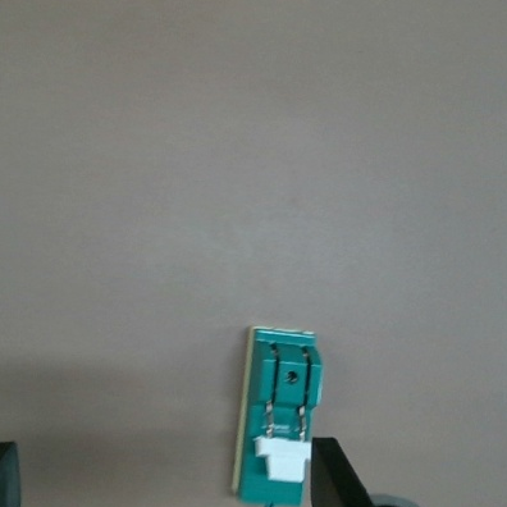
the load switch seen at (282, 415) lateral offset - 7 cm to the right
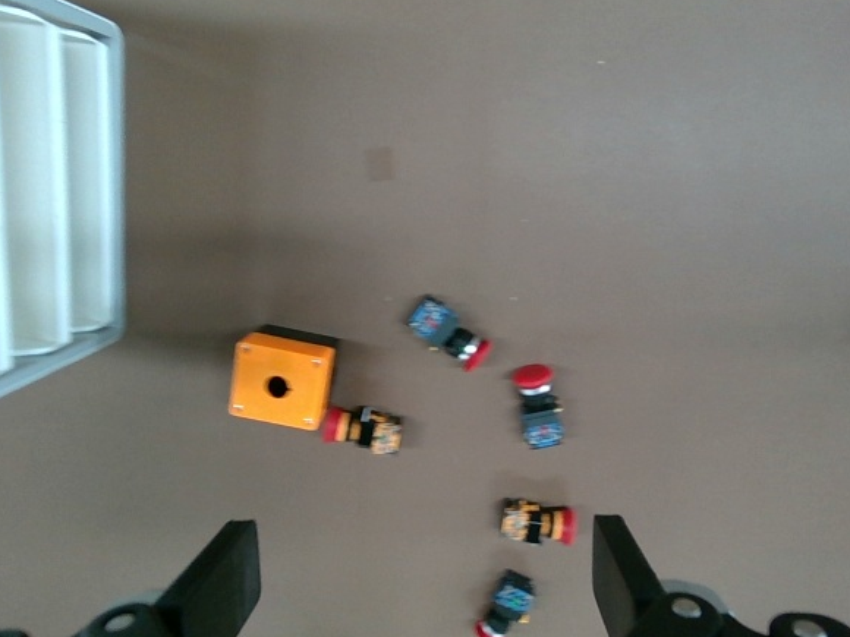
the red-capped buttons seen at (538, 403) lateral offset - 8 cm to the right
